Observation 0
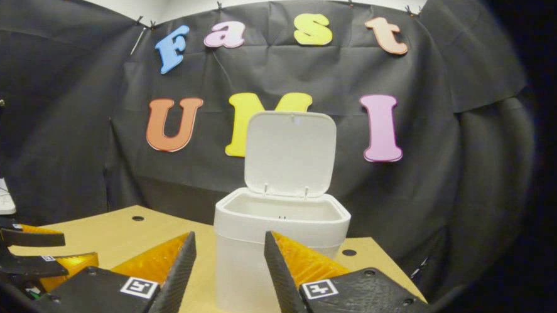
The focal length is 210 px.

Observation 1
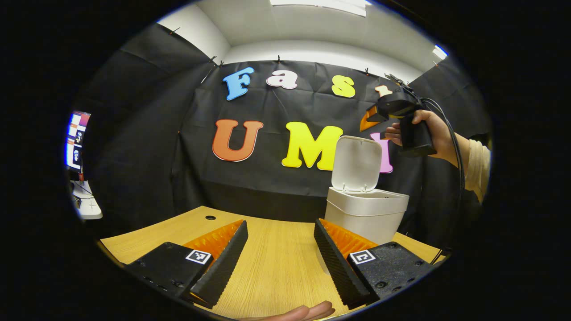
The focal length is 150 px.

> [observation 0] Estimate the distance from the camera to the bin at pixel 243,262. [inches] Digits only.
10.2
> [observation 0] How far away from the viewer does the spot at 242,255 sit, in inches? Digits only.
10.2
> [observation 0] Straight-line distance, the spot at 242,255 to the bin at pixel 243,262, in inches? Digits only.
0.6
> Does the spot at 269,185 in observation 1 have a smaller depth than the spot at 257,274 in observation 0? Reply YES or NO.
NO
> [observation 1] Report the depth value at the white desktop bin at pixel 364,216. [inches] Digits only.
9.9
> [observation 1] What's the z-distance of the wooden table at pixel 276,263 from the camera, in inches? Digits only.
13.2
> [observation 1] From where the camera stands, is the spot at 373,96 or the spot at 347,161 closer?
spot at 347,161
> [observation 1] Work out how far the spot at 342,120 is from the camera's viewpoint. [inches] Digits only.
33.2
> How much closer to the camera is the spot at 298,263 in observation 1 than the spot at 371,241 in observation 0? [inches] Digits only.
15.0
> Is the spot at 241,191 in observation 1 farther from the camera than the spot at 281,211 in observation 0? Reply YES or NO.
YES
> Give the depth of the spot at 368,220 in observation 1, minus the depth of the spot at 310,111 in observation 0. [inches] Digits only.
-21.5
